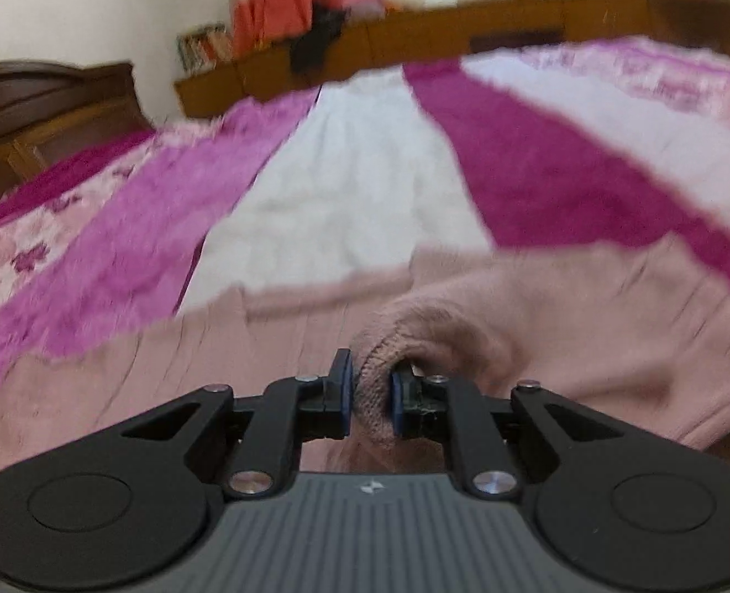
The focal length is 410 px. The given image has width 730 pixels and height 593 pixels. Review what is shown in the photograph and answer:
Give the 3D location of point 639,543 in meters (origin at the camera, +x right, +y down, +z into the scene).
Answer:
(0.036, 0.034, 0.039)

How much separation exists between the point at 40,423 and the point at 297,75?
7.394ft

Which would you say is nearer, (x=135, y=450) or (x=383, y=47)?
(x=135, y=450)

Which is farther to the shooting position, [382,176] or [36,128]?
[36,128]

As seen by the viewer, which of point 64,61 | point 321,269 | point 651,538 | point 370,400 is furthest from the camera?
point 64,61

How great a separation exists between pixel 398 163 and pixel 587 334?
362 mm

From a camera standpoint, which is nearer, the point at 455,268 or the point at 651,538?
the point at 651,538

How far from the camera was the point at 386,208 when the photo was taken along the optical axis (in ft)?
1.334

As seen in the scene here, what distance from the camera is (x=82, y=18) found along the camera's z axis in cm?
123.3

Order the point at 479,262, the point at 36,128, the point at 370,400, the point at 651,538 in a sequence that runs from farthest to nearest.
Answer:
the point at 36,128 > the point at 479,262 > the point at 370,400 > the point at 651,538

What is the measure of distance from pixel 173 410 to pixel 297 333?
0.196 meters

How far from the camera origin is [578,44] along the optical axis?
1.821m

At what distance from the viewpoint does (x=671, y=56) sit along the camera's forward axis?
30.85 inches

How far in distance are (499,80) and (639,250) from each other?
769mm

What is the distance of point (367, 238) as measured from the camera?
36.7cm

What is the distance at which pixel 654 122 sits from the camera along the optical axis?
0.413m

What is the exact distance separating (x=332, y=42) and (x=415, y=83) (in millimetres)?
1258

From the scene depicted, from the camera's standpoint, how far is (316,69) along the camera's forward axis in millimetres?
2020

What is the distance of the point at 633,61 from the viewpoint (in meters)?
0.767

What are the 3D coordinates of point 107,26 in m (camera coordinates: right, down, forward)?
(-1.310, -1.309, 1.424)

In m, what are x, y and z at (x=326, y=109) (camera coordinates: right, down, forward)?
(-0.102, -0.486, 0.996)

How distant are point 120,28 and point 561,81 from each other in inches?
83.08

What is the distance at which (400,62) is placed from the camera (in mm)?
1995
